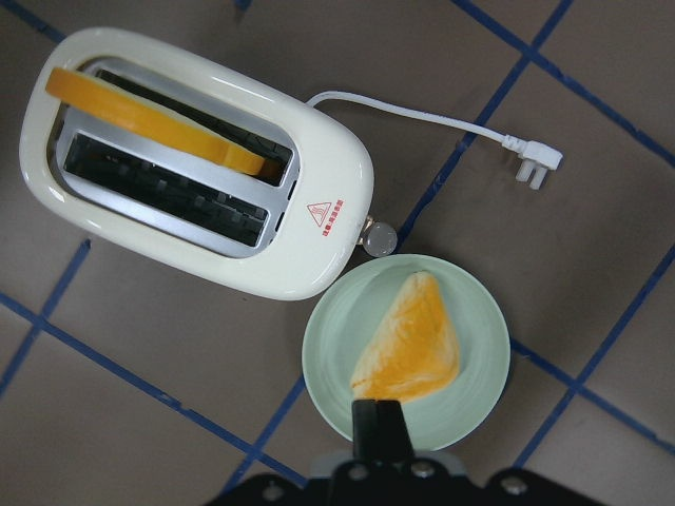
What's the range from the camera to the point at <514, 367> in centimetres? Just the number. 49.1
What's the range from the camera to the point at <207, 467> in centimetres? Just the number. 49.5
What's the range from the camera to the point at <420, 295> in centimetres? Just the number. 44.2
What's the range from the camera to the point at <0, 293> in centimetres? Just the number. 46.9
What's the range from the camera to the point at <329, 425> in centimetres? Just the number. 49.3
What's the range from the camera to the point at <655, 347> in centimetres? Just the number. 49.3
